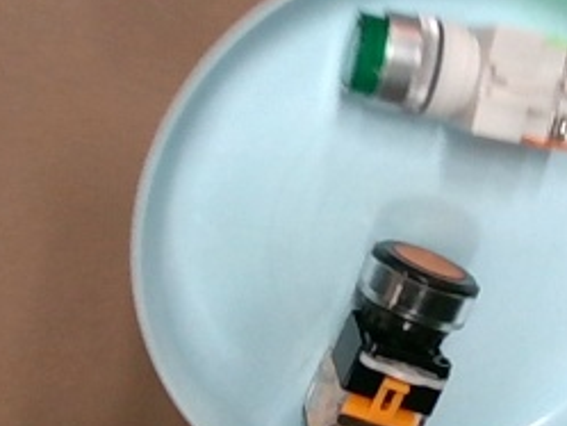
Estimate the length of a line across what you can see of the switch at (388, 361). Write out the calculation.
True size ≈ 3.6 cm
Opposite edges: (337, 339), (446, 386)
Size in the image = √((446 − 337)² + (386 − 339)²) = 119 px
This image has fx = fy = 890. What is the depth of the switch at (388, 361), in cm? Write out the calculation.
Depth = focal length × true size / size in the image = 890 × 3.6 / 119 = 26.9 cm
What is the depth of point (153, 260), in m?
0.270
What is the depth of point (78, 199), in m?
0.270
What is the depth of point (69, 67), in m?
0.259
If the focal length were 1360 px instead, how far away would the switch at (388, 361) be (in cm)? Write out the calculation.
Depth = focal length × true size / size in the image = 1360 × 3.6 / 119 = 41.1 cm
